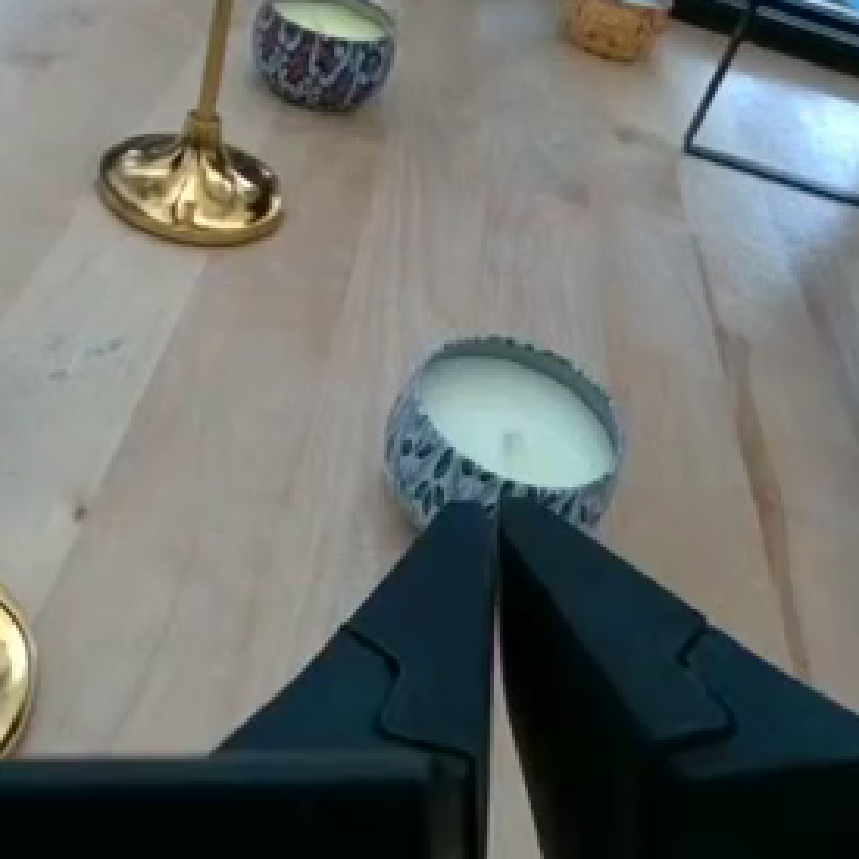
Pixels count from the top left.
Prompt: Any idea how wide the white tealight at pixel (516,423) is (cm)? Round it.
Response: About 6 centimeters, judging by the image.

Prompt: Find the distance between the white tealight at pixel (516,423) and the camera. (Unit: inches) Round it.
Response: Somewhere near 11 inches.

